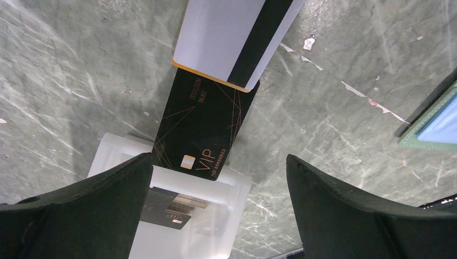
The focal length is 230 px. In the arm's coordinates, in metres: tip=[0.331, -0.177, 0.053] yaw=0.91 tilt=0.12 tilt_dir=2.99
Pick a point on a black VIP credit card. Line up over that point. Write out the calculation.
Black VIP credit card: at (207, 107)
Where the gripper would land: (221, 131)
Offset right in the picture ≈ -0.010 m
Offset up in the picture ≈ 0.016 m
Picture right, in the arm's axes = (cos(yaw), sin(yaw)) = (cos(0.91), sin(0.91)) = (0.614, 0.790)
Picture up, in the arm's axes = (-sin(yaw), cos(yaw)) = (-0.790, 0.614)
Move = offset right · picture right + offset up · picture up = -0.010 · (0.614, 0.790) + 0.016 · (-0.790, 0.614) = (-0.019, 0.002) m
Target = tip + move = (0.331, -0.177) + (-0.019, 0.002) = (0.312, -0.175) m
Distance to move = √((-0.019)² + 0.002²) = 0.019 m
Lined up to begin with (within 0.02 m)? 0.019 < 0.02, so yes
